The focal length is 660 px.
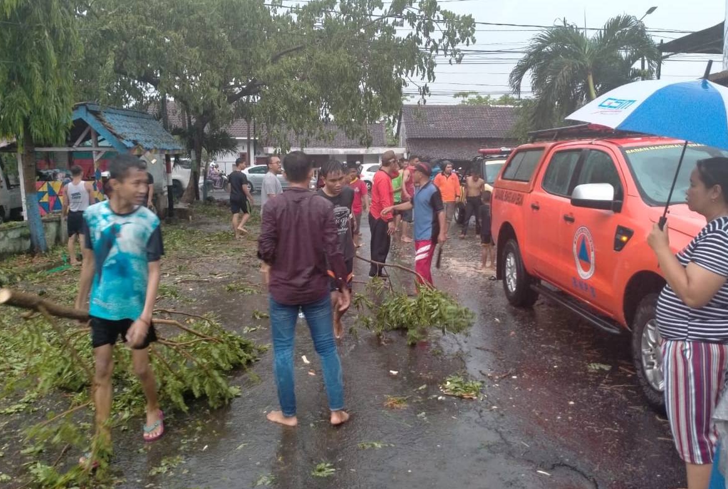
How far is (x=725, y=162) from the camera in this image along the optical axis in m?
3.05

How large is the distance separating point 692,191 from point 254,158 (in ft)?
163

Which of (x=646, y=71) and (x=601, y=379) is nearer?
(x=601, y=379)

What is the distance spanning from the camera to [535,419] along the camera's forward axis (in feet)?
15.3

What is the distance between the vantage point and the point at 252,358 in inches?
234

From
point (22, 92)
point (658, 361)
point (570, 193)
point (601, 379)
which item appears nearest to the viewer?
point (658, 361)

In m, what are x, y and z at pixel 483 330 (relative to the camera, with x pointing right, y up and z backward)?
(1.28, -0.92, -7.10)

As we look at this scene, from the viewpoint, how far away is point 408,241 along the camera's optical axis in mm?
15083

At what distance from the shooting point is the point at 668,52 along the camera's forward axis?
66.8ft

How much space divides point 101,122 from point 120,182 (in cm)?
1282

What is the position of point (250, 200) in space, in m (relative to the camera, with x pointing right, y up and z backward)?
(-2.62, 1.02, -15.18)

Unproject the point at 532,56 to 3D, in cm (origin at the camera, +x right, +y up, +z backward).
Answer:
(534, 597, -2100)

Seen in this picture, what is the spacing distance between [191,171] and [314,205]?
72.1 feet

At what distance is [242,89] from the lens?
2221 centimetres

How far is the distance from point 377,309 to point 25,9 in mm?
7552

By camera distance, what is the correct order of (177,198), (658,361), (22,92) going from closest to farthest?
(658,361) → (22,92) → (177,198)

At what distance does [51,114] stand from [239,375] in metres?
7.33

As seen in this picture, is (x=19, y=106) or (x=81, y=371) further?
(x=19, y=106)

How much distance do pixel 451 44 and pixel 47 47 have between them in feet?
44.4

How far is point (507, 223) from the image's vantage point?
8.21 m

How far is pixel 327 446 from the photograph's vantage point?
4.27 meters

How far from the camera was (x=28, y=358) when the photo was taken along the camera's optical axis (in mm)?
4631

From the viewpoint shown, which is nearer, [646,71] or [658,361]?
[658,361]
